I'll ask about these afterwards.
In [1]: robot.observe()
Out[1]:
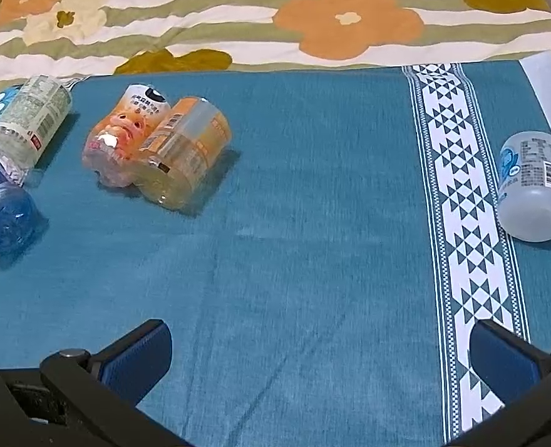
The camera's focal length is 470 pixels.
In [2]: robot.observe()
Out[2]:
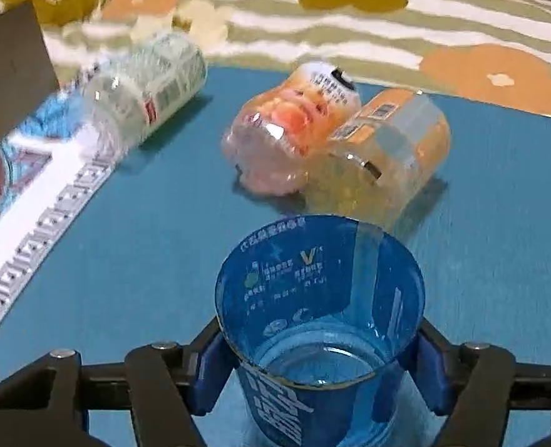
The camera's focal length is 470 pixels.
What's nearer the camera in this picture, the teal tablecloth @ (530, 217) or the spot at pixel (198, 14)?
The teal tablecloth @ (530, 217).

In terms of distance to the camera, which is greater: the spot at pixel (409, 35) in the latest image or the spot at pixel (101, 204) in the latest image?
The spot at pixel (409, 35) in the latest image.

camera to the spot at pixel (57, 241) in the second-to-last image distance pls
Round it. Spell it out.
Thirty-eight centimetres.

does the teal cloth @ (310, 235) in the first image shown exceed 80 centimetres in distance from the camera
Nope.

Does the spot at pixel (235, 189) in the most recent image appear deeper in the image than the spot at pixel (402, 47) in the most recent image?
Nope.

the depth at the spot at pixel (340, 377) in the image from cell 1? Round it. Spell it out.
Twenty-nine centimetres.

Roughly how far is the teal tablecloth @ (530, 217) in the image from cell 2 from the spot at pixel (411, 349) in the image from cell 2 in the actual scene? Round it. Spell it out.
Nineteen centimetres.

